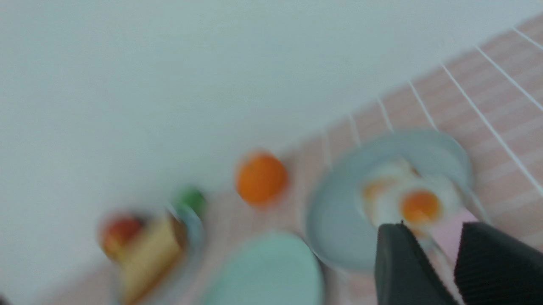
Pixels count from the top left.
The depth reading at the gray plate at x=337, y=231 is 16 inches.
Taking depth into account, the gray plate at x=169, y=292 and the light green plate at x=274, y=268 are 7 inches apart.
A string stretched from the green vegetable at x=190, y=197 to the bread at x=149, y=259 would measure 5 inches.
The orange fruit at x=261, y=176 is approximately 3 inches in width.
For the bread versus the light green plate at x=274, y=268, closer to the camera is the light green plate.
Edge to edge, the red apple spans 3 inches.
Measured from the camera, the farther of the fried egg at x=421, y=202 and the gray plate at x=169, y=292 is the gray plate.
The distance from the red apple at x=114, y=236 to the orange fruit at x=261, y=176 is 12 inches.
